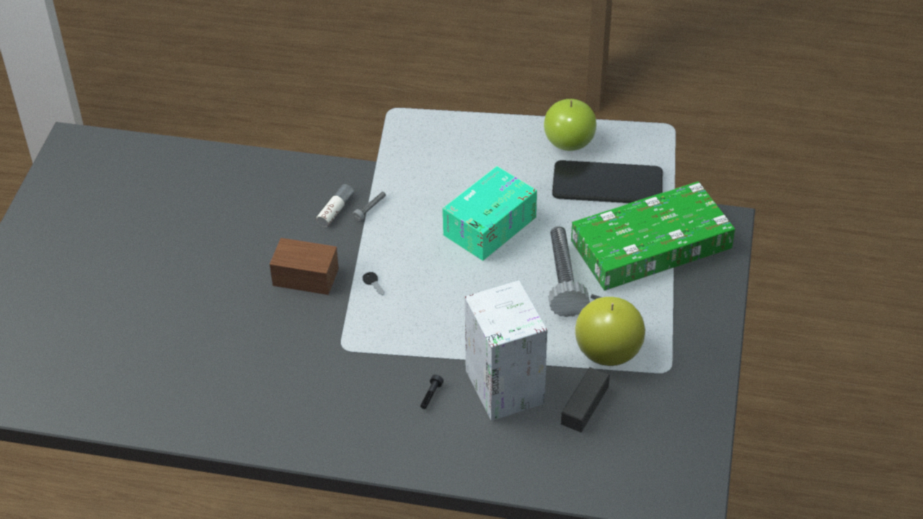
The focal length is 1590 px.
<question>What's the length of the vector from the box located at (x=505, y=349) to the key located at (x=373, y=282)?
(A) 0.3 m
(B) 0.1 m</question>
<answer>A</answer>
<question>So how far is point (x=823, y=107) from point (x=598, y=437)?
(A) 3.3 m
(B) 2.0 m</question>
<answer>B</answer>
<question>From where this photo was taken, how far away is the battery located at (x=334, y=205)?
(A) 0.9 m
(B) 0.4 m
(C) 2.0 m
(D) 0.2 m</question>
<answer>C</answer>
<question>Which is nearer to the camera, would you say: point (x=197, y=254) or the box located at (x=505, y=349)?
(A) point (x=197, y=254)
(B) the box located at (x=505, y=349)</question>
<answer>B</answer>
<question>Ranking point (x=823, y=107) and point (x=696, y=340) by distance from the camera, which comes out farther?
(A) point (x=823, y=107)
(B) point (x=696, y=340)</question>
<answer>A</answer>
